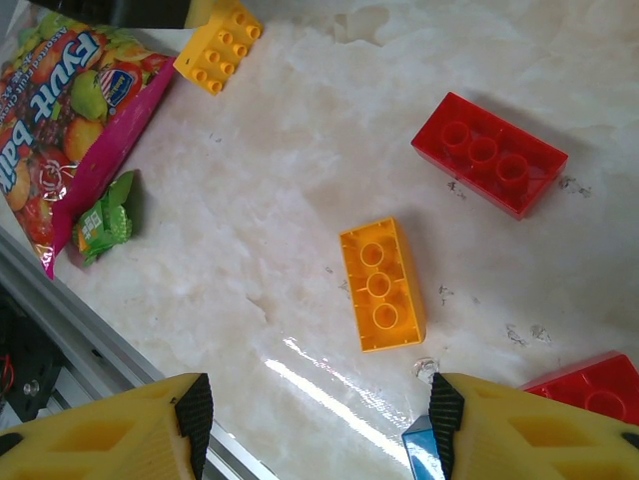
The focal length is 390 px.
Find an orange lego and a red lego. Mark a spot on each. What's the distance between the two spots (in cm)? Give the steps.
Orange lego: at (380, 269), depth ≈ 20.3 cm
Red lego: at (491, 155), depth ≈ 18.9 cm
Difference across the image ≈ 7.6 cm
Depth difference = 20.3 - 18.9 = 1.4 cm
Distance = sqrt(difference across the image^2 + depth difference^2) = sqrt(7.6^2 + 1.4^2) = 7.7 cm
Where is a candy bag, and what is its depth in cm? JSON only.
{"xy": [83, 87], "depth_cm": 32.0}
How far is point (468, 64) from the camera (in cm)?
21.5
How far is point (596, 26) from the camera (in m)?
0.188
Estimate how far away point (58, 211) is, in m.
0.323
